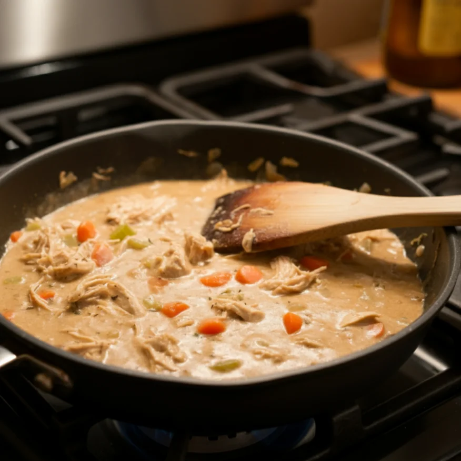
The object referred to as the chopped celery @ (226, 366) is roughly 0.7 in long.
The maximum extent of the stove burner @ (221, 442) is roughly 4.4 in.
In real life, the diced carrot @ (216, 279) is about 0.8 in long.
